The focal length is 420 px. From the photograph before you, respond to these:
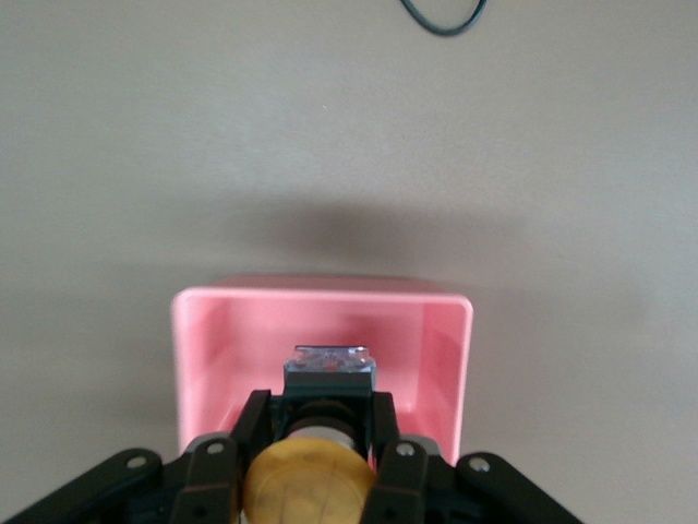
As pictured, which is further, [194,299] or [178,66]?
[178,66]

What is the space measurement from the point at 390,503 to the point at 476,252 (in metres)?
0.205

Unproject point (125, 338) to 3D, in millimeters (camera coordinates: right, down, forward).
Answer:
(-146, 49, 271)

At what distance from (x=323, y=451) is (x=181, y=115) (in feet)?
0.702

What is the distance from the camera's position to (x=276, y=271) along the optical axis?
10.57 inches

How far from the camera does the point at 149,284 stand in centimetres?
26.6

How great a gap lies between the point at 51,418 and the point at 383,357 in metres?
0.224

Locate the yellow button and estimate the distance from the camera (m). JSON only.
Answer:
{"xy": [308, 480], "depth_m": 0.111}

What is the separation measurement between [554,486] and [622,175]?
225 millimetres

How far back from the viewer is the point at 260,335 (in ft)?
0.897

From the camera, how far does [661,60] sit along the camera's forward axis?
0.843 feet

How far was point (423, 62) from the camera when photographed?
25.0 cm

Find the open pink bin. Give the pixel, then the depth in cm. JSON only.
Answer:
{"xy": [322, 288], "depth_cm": 21.5}

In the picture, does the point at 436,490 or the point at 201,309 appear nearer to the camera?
the point at 436,490

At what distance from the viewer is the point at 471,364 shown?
0.287 m

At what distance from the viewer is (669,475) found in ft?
1.018

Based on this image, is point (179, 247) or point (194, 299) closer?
point (194, 299)

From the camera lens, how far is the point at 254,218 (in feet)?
0.858

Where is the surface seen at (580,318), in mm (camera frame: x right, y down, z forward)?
(155, 37, 285)
